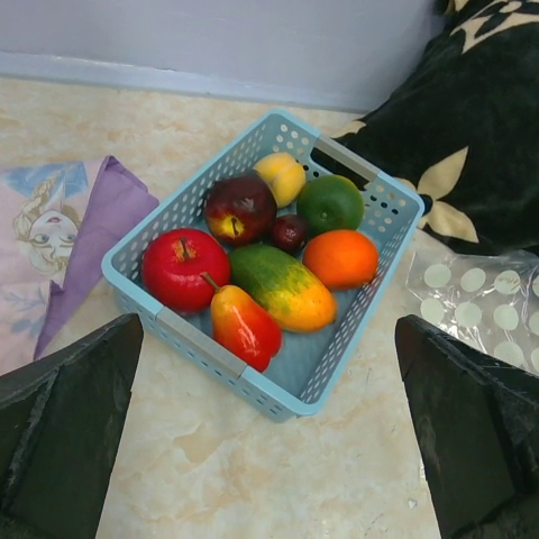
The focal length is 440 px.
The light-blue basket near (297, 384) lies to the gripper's right.
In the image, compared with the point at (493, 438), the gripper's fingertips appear higher.
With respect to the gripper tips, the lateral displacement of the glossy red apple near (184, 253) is 2.9 inches left.
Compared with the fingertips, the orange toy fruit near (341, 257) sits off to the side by 2.8 inches right.
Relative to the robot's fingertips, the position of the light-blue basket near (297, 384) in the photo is lower.
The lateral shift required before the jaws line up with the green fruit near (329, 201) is 2.6 inches right.
